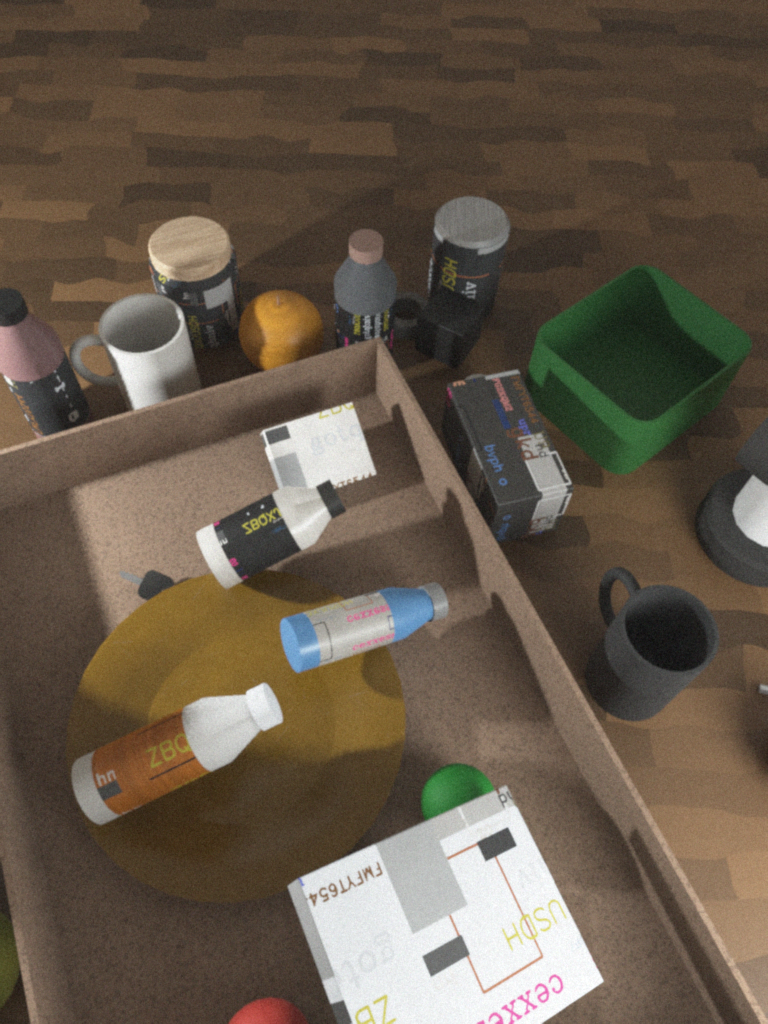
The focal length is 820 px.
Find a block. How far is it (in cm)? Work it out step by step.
Pixel: (449, 327)
Edge pixels: (433, 358), (463, 295)
Size in pixels = √((463 - 433)² + (358 - 295)²) = 70 px
True size ≈ 6.9 cm
Depth = focal length × true size / size in pixels = 820 × 6.9 / 70 = 80.8 cm
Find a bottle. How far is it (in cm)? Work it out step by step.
Pixel: (359, 624)
Edge pixels: (284, 647), (446, 598)
Size in pixels = √((446 - 284)² + (647 - 598)²) = 169 px
True size ≈ 13.4 cm
Depth = focal length × true size / size in pixels = 820 × 13.4 / 169 = 65.0 cm
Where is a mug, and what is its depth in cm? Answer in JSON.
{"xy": [658, 638], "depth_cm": 66.4}
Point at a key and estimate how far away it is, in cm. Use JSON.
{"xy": [149, 583], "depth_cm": 68.9}
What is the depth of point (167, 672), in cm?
65.9
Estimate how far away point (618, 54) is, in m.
1.151
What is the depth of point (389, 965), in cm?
46.4
